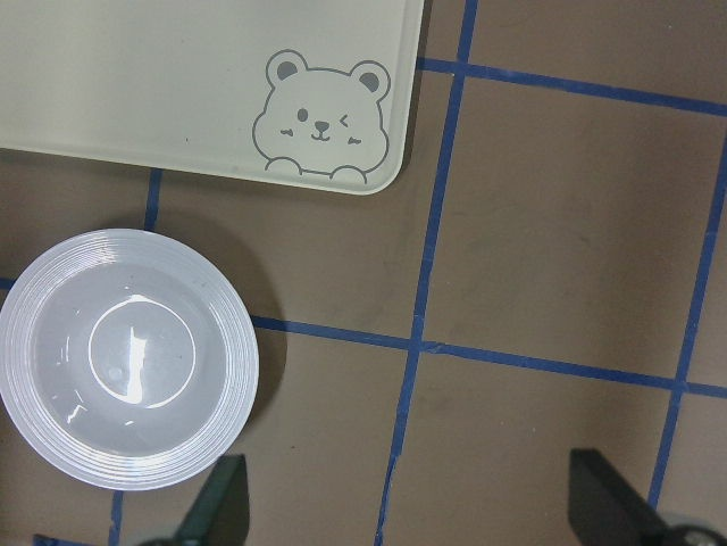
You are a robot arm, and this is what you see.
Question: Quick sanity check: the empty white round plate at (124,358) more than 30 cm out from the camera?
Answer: yes

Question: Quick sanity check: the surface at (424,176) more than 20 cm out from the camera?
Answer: yes

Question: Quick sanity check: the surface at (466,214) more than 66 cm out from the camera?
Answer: no

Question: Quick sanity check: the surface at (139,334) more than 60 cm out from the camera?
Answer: no

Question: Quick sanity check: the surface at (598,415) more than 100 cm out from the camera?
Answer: no

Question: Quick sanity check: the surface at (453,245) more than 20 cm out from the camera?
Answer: yes

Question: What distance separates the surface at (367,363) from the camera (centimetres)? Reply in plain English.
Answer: Around 46.9 cm.

